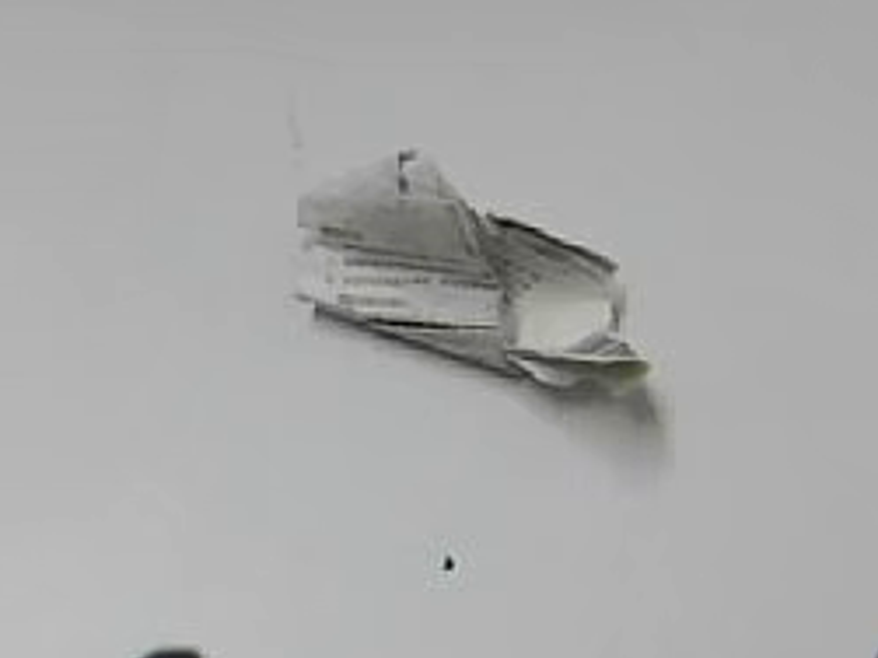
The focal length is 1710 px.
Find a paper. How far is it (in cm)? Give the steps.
Position in the image: (463, 278)
Endpoints: (300, 211), (625, 319)
Span in pixels = sqrt((625 - 300)^2 + (319 - 211)^2) = 342 px
Real span ≈ 7.8 cm
Distance from the camera = focal length * real span / span in pixels = 1710 * 7.8 / 342 = 39.0 cm
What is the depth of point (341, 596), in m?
0.357
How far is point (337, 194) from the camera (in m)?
0.383
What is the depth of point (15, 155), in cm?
41.5
